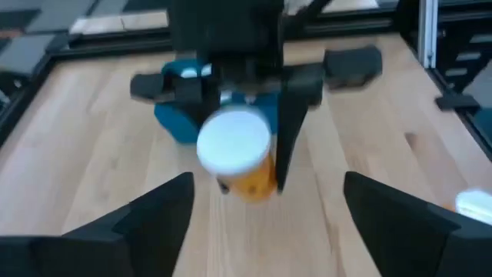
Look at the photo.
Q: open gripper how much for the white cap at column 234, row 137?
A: 4.4 cm
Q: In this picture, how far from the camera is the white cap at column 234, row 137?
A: 14.8 cm
